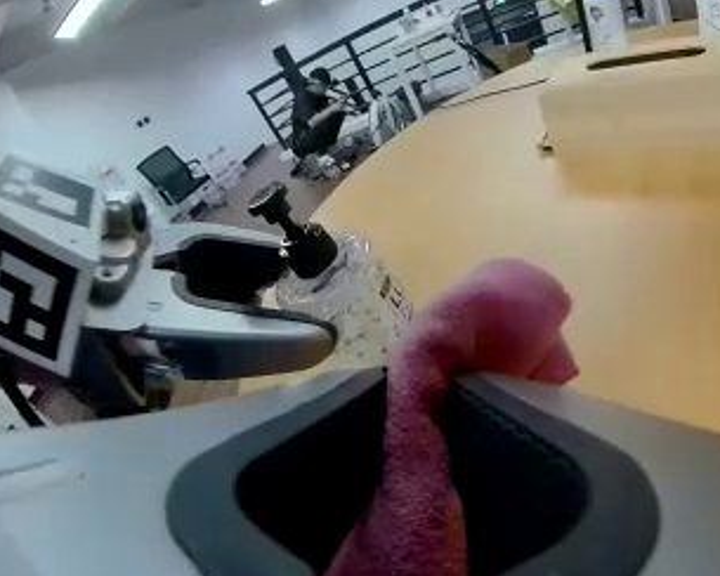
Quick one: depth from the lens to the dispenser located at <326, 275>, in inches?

8.1 in, roughly.

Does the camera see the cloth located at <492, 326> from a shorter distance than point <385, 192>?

Yes

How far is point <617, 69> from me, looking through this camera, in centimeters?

Point <617, 69> sits about 24.8 cm away.

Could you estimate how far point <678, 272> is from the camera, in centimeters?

Maybe 19.0 cm.

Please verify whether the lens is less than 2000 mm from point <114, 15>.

No

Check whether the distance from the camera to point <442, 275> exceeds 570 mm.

No

